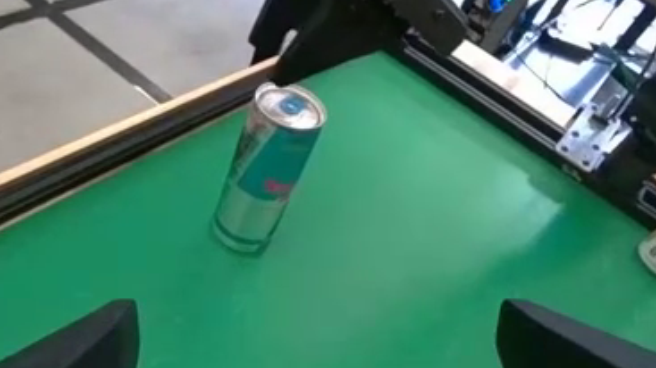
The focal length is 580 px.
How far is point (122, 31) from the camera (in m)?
2.11
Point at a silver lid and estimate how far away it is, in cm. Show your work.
Position in the image: (286, 104)
Endpoints: (253, 100), (324, 112)
Size in pixels = √((324 - 253)² + (112 - 100)²) = 72 px
Physical size ≈ 5.2 cm
Depth = focal length · physical size / size in pixels = 580 · 5.2 / 72 = 41.9 cm
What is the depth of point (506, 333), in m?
0.10
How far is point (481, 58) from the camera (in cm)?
86.5
